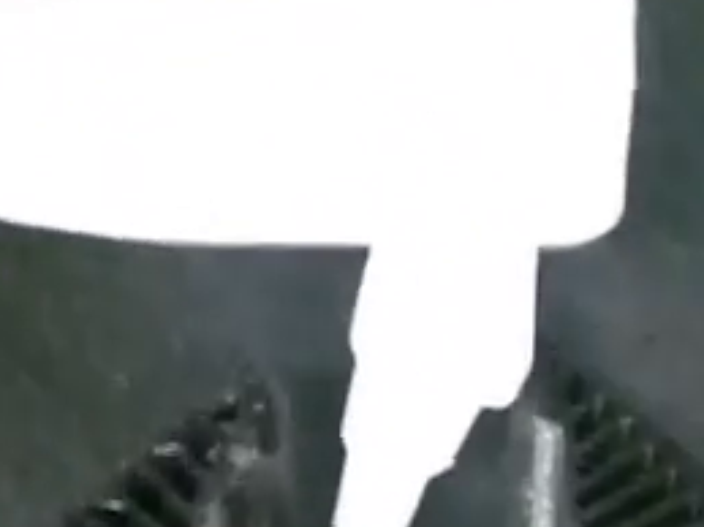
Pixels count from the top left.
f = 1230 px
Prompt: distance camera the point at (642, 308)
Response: 12.4 centimeters or so.

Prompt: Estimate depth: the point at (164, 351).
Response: About 13.5 centimeters.

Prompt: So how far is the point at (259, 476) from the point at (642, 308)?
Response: Estimated: 4.2 centimeters.

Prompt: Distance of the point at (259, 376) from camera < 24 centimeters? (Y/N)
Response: Y

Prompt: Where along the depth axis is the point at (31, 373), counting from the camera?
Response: It's roughly 13.9 centimeters from the lens.

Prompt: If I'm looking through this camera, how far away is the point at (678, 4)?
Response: 10.9 centimeters.

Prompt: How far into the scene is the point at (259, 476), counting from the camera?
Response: I'd estimate 12.1 centimeters.

